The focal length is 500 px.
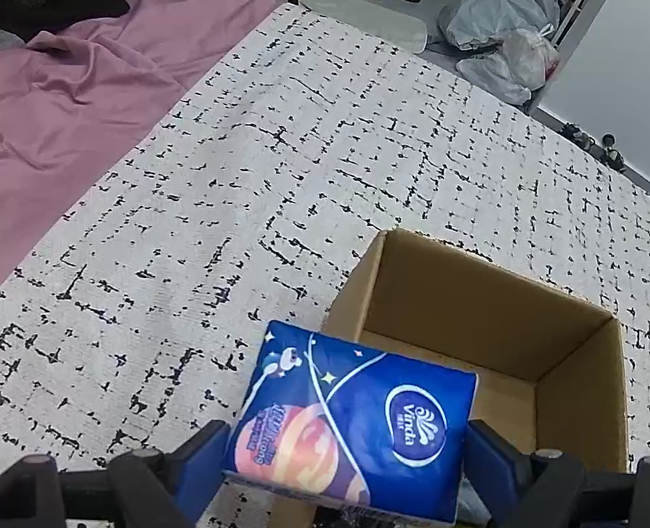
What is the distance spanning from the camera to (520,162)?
0.526 metres

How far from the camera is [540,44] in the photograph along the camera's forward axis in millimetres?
1353

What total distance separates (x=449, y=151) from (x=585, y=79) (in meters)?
1.156

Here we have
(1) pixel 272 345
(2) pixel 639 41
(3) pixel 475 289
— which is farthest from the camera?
(2) pixel 639 41

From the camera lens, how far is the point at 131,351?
28.4cm

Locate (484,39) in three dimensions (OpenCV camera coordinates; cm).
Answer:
(51.9, -75.9, 148.5)

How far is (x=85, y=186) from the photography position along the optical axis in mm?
367

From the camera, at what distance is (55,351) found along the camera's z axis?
27.4cm

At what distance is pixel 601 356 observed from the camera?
0.258m

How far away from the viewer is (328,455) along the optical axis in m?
0.130

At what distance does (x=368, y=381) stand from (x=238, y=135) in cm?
32.8

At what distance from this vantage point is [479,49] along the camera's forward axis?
5.110 ft

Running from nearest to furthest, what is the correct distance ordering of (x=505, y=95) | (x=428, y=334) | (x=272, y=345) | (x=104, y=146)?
1. (x=272, y=345)
2. (x=428, y=334)
3. (x=104, y=146)
4. (x=505, y=95)

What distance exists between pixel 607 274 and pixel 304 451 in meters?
0.440

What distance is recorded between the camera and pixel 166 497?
77mm

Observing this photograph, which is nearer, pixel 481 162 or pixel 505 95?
pixel 481 162

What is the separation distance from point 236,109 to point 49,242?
0.707ft

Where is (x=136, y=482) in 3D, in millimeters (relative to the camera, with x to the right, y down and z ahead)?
(-35, 40, 81)

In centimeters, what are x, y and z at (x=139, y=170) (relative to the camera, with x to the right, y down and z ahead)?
(-15.3, -7.9, 39.0)

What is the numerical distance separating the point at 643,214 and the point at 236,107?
504mm

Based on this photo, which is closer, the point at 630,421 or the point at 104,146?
the point at 630,421

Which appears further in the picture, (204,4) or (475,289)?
(204,4)

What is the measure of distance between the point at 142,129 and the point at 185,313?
0.214 meters
